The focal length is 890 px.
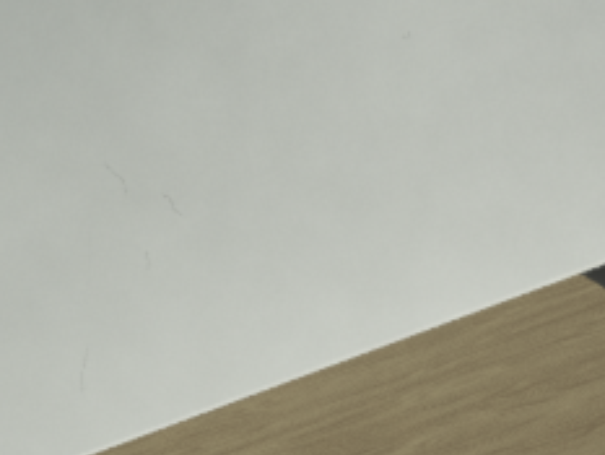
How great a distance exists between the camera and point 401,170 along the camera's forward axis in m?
0.208

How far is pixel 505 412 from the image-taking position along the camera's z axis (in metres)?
1.140

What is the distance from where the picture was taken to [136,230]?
20.0 centimetres

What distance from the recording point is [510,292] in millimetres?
220

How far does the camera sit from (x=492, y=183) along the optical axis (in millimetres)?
213

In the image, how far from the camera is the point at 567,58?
20.9 cm
